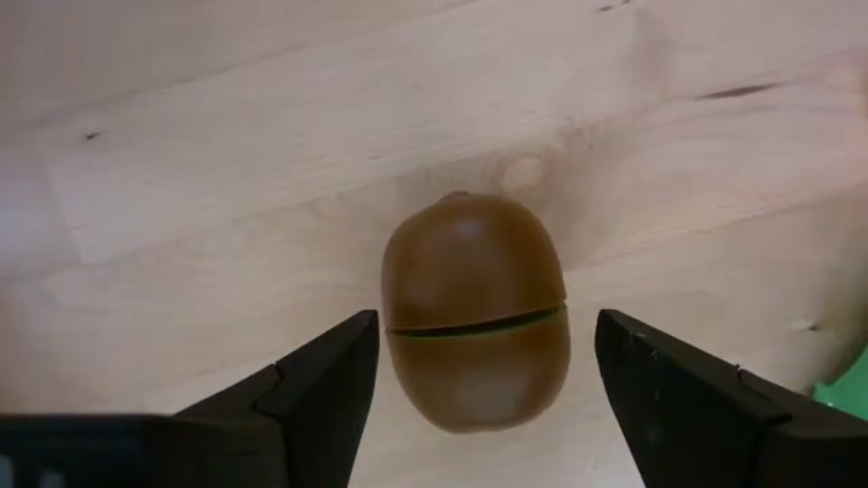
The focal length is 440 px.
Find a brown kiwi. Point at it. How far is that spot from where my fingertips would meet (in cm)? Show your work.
Where the fingertips would meet: pixel (479, 325), depth ≈ 11.0 cm
Brown kiwi: pixel (474, 271), depth ≈ 10.6 cm
Ahead = object depth - fingertip depth = 10.6 - 11.0 = -0.4 cm
Right of the fingertips ≈ -0.2 cm
Down from the fingertips ≈ -1.4 cm
Total distance = √(ahead² + right² + down²) = √((-0.4)² + (-0.2)² + (-1.4)²) = 1.5 cm
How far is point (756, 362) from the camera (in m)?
0.154
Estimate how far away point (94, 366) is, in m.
0.148
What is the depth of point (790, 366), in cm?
15.5
